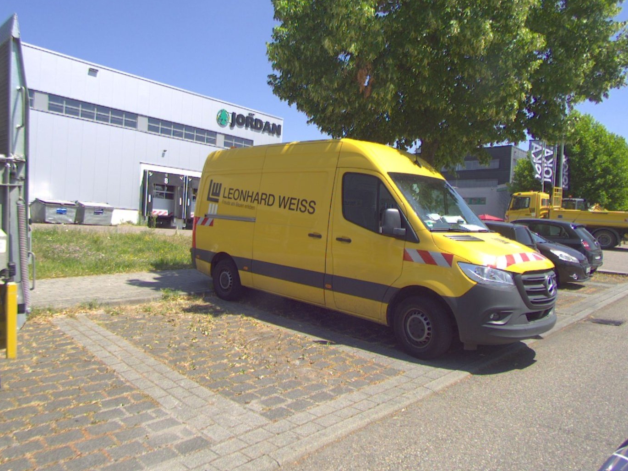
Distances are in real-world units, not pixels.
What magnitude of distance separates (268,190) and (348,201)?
1561 millimetres

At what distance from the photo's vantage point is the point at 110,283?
305 inches

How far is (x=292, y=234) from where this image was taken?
21.8ft

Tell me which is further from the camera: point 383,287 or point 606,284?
point 606,284

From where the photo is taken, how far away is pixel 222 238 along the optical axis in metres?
7.76

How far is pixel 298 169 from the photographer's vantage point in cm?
670

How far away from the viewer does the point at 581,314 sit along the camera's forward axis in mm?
8119

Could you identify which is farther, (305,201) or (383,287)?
(305,201)

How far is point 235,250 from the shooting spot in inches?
295

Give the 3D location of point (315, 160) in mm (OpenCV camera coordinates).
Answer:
(19, -1034, 6508)

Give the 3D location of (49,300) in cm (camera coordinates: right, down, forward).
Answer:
(-375, 89, 609)

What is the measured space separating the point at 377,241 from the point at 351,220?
0.50 m

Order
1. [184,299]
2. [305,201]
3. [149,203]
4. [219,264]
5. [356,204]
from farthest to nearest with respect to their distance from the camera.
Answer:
[149,203] > [219,264] > [184,299] > [305,201] > [356,204]

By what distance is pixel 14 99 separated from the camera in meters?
3.16

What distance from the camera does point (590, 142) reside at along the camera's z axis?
136 ft

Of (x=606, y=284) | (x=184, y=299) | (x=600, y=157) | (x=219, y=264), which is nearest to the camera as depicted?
(x=184, y=299)

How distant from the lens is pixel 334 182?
20.3 ft

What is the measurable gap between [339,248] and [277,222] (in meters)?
1.26

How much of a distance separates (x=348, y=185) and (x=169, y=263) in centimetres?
579

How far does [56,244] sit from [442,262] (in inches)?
354

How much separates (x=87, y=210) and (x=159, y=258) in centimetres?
2031

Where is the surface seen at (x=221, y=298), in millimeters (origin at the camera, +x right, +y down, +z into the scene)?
(-1575, 1016, 7572)

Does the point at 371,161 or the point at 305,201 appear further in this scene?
the point at 305,201
